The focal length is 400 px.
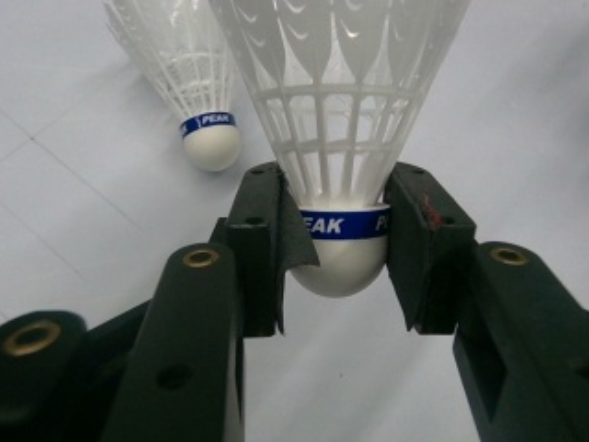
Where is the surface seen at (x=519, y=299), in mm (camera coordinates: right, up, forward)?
(37, -13, 63)

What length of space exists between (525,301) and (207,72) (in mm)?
156

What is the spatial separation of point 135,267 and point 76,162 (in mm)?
61

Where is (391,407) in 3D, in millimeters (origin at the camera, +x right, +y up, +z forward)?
(39, -76, 160)

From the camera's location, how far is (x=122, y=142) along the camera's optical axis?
0.652 ft

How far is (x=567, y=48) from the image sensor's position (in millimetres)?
239

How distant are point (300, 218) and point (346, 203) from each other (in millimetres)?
10

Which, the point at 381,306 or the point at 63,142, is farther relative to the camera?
the point at 63,142

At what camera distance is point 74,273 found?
0.571ft

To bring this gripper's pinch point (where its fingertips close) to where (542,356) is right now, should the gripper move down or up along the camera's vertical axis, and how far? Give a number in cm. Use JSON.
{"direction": "down", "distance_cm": 2.3}

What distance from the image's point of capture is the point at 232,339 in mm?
61

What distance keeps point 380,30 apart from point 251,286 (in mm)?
54

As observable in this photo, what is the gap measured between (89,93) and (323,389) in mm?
183

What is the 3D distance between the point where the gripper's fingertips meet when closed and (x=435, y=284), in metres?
0.040

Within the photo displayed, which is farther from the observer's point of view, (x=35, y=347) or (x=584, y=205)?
(x=584, y=205)

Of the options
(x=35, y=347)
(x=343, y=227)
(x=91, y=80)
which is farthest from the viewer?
(x=91, y=80)

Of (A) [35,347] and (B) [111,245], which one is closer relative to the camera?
(A) [35,347]

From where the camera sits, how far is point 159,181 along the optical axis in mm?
192

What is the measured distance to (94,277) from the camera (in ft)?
0.571

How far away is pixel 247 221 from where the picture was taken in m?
0.081

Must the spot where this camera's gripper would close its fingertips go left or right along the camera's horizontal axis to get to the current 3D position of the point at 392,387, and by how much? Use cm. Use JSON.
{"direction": "right", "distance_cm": 3.1}

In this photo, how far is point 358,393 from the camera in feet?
0.530

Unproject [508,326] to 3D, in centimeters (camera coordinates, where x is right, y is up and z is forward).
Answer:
(3.3, -1.6, 5.9)

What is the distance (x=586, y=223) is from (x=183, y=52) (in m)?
0.211

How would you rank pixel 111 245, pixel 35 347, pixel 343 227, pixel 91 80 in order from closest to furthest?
1. pixel 35 347
2. pixel 343 227
3. pixel 111 245
4. pixel 91 80

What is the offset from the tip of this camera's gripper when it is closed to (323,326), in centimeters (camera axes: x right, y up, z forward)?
(0.2, -5.0, 6.3)

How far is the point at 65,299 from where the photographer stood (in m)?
0.170
